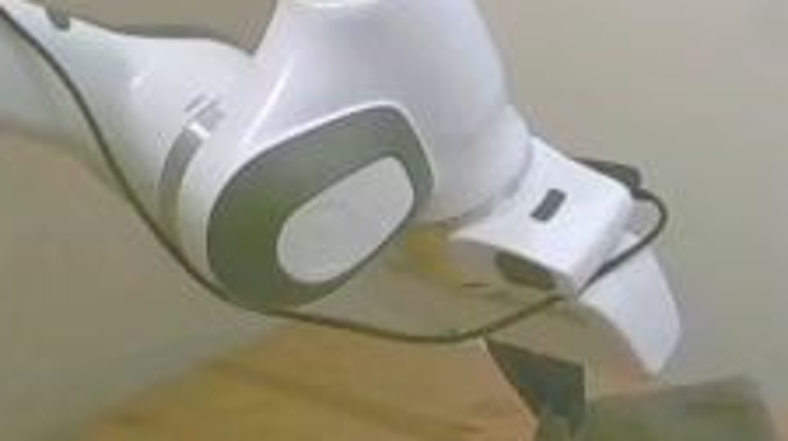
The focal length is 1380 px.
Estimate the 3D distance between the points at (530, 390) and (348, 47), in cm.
28.9
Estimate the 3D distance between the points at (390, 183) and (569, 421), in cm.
26.3
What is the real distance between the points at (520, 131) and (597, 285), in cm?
8.5
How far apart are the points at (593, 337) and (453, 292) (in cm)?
9.1
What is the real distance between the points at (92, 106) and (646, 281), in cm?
28.3
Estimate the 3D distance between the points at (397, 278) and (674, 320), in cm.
16.7
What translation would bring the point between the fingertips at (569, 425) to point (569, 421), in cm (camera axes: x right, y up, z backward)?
-0.1, 0.6, 2.1
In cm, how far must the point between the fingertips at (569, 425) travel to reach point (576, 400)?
2.9
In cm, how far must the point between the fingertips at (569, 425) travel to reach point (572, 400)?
3.2
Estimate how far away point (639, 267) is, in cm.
69.2
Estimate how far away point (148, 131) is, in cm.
64.0
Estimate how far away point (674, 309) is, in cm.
71.5
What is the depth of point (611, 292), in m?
0.68
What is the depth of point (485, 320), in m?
0.76
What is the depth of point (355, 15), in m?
0.60
